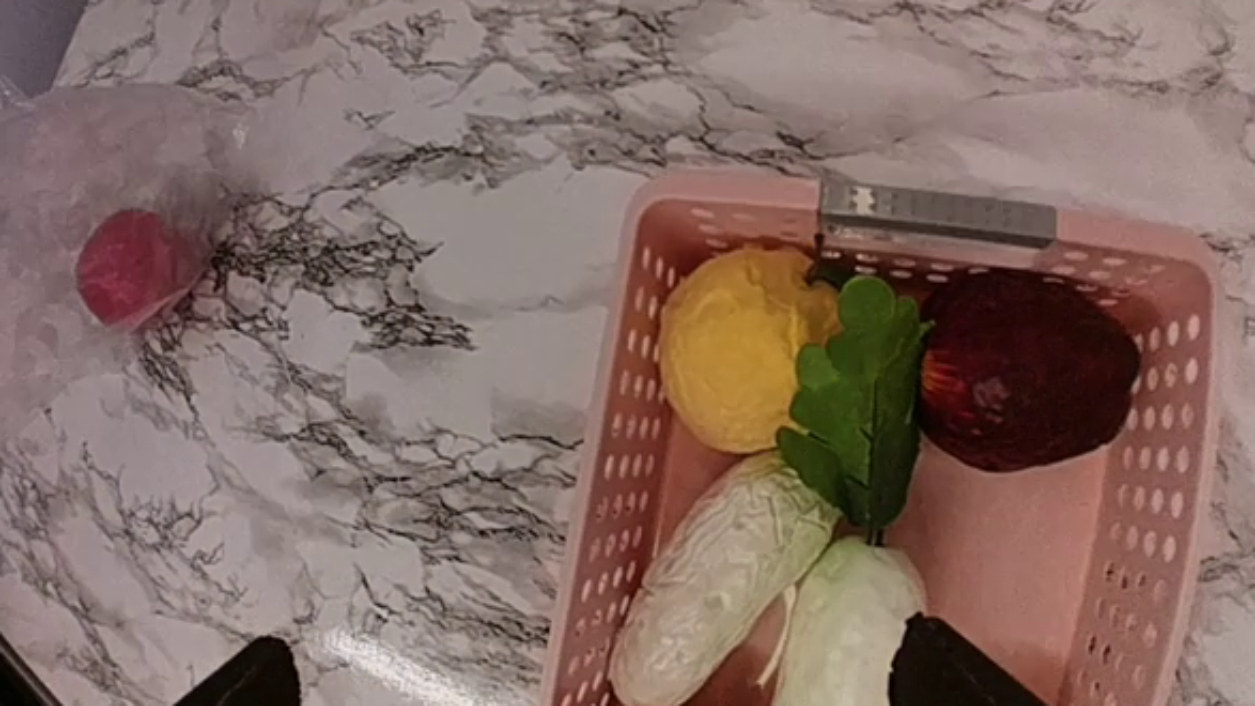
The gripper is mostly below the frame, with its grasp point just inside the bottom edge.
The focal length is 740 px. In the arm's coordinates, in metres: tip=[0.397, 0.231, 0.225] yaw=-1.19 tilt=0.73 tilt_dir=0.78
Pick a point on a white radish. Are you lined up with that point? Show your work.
White radish: pixel (751, 538)
Where the gripper would land if it went straight down: (740, 546)
Error right in the picture ≈ 0.004 m
Error up in the picture ≈ 0.003 m
Picture right, in the arm's axes = (cos(yaw), sin(yaw)) = (cos(-1.19), sin(-1.19)) = (0.372, -0.928)
Picture up, in the arm's axes = (-sin(yaw), cos(yaw)) = (0.928, 0.372)
Move = error right × picture right + error up × picture up = 0.004 × (0.372, -0.928) + 0.003 × (0.928, 0.372) = (0.004, -0.003) m
New position = tip + move = (0.397, 0.231) + (0.004, -0.003) = (0.401, 0.228) m
Length of the move = √(0.004² + (-0.003)²) = 0.005 m
Lined up (within 0.02 m)? 0.005 < 0.02, so yes
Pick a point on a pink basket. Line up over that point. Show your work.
Pink basket: pixel (1059, 565)
Where the gripper would land if it went straight down: (740, 546)
Error right in the picture ≈ 0.131 m
Error up in the picture ≈ -0.023 m
Picture right, in the arm's axes = (cos(yaw), sin(yaw)) = (cos(-1.19), sin(-1.19)) = (0.372, -0.928)
Picture up, in the arm's axes = (-sin(yaw), cos(yaw)) = (0.928, 0.372)
Move = error right × picture right + error up × picture up = 0.131 × (0.372, -0.928) + (-0.023) × (0.928, 0.372) = (0.027, -0.130) m
New position = tip + move = (0.397, 0.231) + (0.027, -0.130) = (0.424, 0.101) m
Length of the move = √(0.027² + (-0.130)²) = 0.133 m
Already lined up (within 0.02 m)? 0.133 ≥ 0.02, so no
